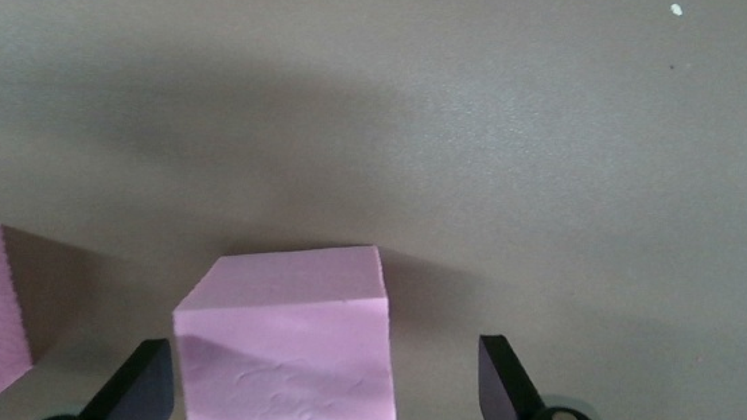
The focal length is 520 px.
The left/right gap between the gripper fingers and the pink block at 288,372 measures 9 millimetres left.
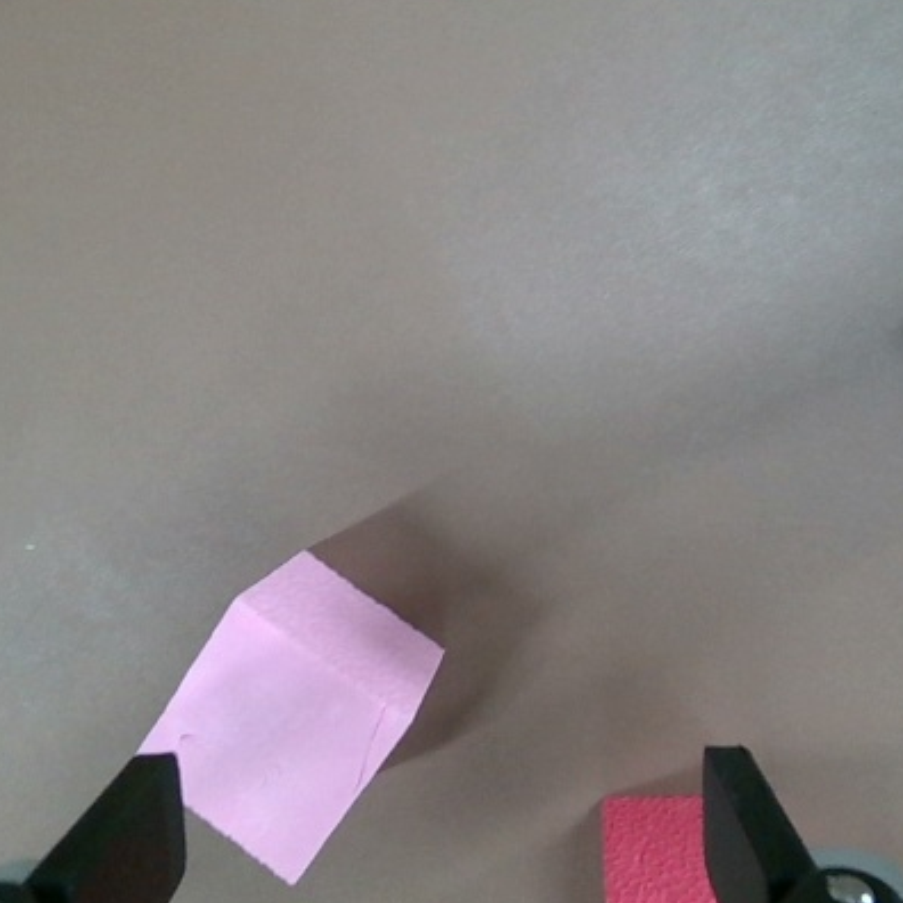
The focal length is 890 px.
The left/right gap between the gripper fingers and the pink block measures 46 millimetres left.
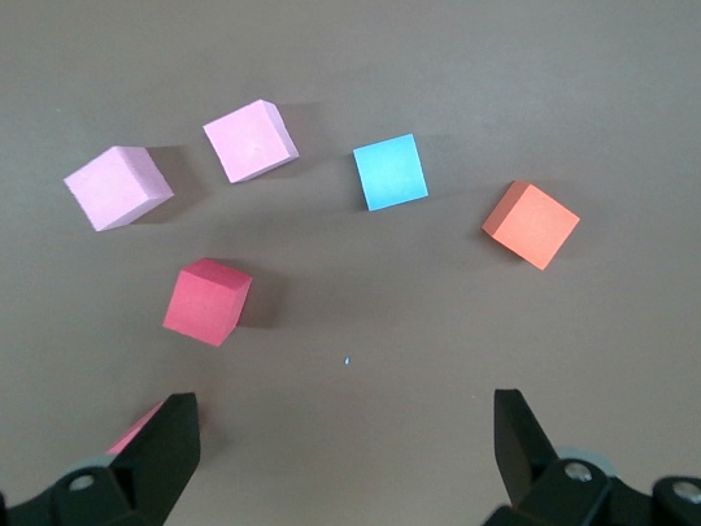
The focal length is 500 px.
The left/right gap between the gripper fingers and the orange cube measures 156 millimetres right.
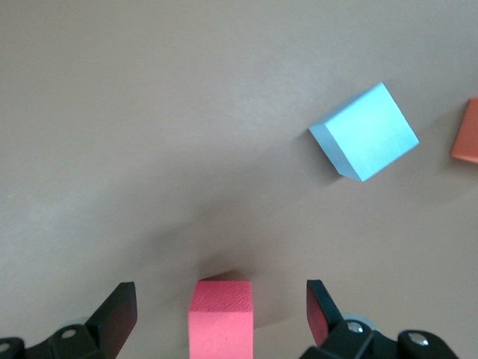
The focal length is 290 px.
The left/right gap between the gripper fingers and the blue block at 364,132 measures 115 millimetres right.
